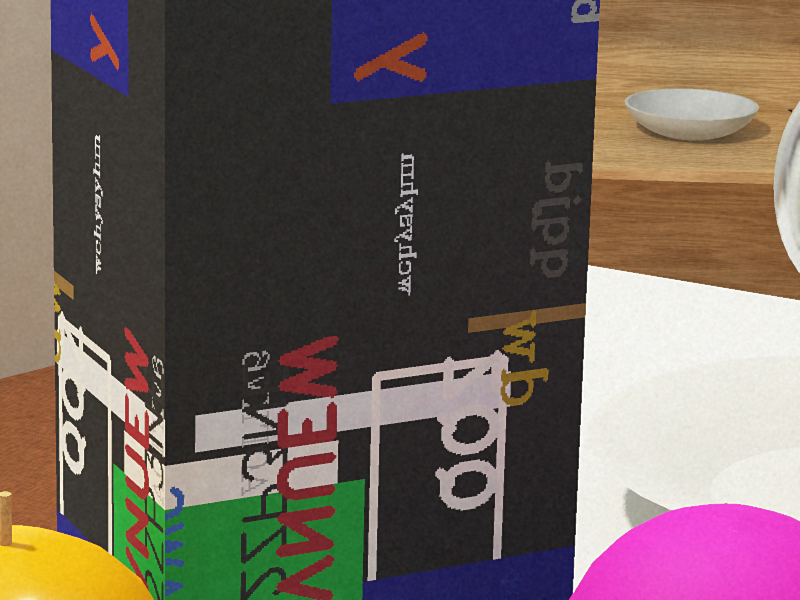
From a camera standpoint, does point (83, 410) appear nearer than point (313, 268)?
No

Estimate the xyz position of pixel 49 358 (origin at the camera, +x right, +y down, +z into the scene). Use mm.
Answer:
(-426, 71, 3547)

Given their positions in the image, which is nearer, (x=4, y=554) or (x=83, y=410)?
(x=4, y=554)

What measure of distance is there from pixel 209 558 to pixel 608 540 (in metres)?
0.167

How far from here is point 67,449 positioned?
630 millimetres

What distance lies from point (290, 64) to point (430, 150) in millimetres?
37

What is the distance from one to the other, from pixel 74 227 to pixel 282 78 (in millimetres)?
69

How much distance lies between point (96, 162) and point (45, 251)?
2933mm

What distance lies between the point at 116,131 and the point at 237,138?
0.098 ft

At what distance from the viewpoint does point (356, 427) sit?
0.595 m

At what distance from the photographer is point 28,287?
3498mm

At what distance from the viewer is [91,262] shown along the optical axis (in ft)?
1.978

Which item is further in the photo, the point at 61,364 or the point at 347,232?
the point at 61,364

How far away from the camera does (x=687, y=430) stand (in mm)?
774

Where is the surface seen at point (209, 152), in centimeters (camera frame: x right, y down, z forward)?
(-3.7, -2.8, 56.3)

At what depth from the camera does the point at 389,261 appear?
23.13 inches

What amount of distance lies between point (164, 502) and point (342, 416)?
0.041 metres

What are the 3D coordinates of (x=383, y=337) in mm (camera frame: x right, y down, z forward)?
(-3, 8, 592)

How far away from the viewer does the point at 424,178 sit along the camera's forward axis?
0.586 meters

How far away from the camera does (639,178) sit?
240.9 cm

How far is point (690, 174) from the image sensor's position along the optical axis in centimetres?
240.6
